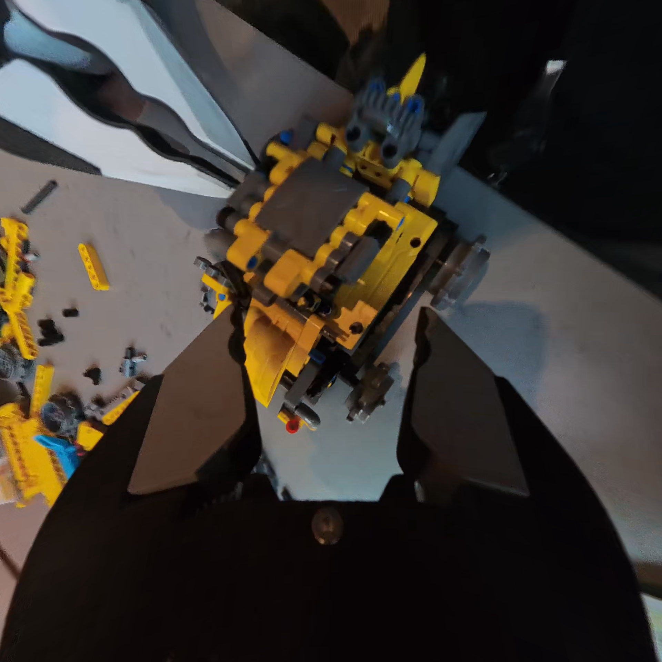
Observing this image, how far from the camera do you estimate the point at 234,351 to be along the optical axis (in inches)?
3.92

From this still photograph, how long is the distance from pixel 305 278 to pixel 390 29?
162 mm

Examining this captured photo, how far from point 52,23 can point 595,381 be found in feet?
0.913

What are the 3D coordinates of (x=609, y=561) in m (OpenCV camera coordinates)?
(0.049, 0.040, 0.049)

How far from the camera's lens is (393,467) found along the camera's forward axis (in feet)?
0.595

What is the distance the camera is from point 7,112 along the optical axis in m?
0.114

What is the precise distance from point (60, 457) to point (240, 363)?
0.292 m

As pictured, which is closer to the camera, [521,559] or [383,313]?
[521,559]

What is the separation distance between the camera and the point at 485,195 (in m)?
0.152

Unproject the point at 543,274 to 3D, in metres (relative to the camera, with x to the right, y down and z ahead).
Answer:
(0.113, -0.030, 0.148)

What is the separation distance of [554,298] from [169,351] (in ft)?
0.863

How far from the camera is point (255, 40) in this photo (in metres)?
0.179

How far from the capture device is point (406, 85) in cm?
11.9

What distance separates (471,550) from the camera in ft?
0.153

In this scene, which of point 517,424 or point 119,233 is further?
point 119,233

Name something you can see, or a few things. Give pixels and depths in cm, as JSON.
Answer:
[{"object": "grey bench", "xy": [537, 358], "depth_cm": 15.2}]

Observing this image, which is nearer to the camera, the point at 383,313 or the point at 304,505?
the point at 304,505

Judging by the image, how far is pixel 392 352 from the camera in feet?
0.573
